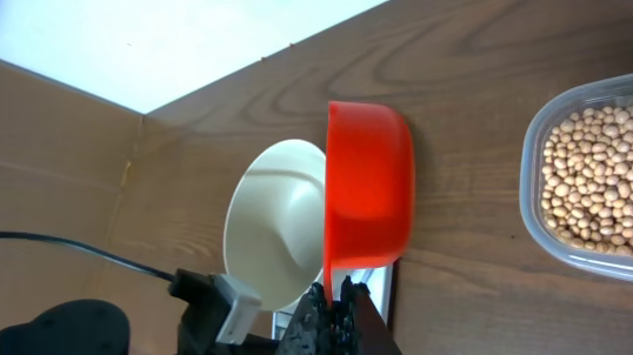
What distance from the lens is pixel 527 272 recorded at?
29.4cm

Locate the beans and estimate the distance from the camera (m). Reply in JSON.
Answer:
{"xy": [632, 192], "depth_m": 0.219}

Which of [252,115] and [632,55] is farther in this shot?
[252,115]

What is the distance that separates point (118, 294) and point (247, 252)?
1.935 ft

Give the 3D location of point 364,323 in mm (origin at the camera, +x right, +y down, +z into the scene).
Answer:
(9, 28, 73)

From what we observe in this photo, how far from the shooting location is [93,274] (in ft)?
3.154

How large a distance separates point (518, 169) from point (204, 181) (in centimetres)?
54.2

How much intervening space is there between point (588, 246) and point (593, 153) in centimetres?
5.9

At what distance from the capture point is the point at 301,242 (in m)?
0.431

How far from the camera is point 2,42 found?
0.765 m

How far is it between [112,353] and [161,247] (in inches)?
22.13

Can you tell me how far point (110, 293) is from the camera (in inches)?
34.85

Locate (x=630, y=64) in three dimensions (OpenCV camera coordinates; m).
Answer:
(0.241, -0.087, 0.286)

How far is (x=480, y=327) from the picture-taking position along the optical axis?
0.307 m

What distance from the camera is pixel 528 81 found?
13.26 inches

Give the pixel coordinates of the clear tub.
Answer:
[611,261]

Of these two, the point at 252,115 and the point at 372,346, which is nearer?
the point at 372,346

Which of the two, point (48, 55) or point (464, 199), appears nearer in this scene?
point (464, 199)

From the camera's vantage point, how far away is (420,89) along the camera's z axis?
1.370ft

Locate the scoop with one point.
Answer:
(366, 186)
